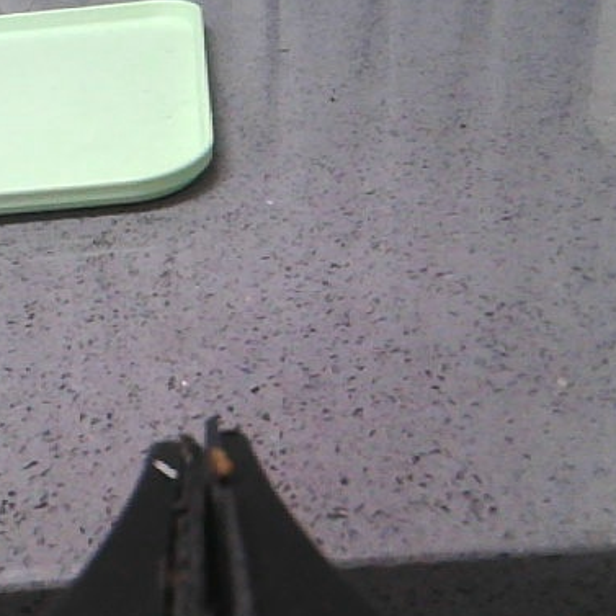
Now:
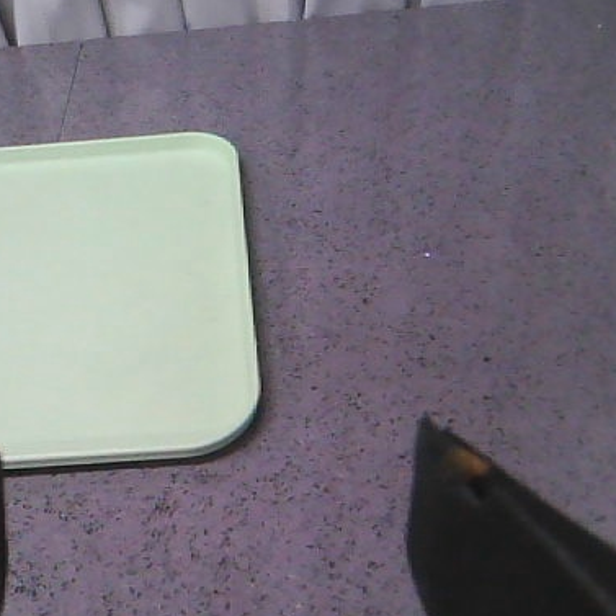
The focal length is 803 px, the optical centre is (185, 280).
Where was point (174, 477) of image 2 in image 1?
[115, 222]
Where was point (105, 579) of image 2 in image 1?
[29, 293]
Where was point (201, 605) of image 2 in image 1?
[137, 305]
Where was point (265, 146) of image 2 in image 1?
[232, 17]
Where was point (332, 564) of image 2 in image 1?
[289, 268]
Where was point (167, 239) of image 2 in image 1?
[125, 72]
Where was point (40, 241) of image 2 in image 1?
out of view
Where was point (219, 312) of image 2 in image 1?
[176, 112]
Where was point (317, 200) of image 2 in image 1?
[285, 44]
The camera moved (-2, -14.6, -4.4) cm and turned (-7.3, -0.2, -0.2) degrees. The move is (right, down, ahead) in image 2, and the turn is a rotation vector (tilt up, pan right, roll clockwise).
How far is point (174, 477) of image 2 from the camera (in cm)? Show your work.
Same point in image 1: (115, 222)
Lens distortion: small
Corrected for the turn = (115, 222) rotated by (7.3, 0.2, 0.2) degrees = (117, 117)
Shift in y = 117 - 477 = -360 px
Pixels from centre = 117 - 280 = -163 px
Depth = (focal length × move down - pixels from centre × move ahead) / shift = (803 × (-14.6) - (-163) × (-4.4)) / (-360) = (-11723.8 - 717.2) / (-360) = -12441 / (-360) = 34.6 cm
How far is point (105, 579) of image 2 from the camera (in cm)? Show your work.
Same point in image 1: (29, 293)
Lens distortion: small
Corrected for the turn = (29, 293) rotated by (7.3, 0.2, 0.2) degrees = (31, 190)
Shift in y = 190 - 579 = -389 px
Pixels from centre = 190 - 280 = -90 px
Depth = (focal length × move down - pixels from centre × move ahead) / shift = (803 × (-14.6) - (-90) × (-4.4)) / (-389) = (-11723.8 - 396) / (-389) = -12119.8 / (-389) = 31.2 cm
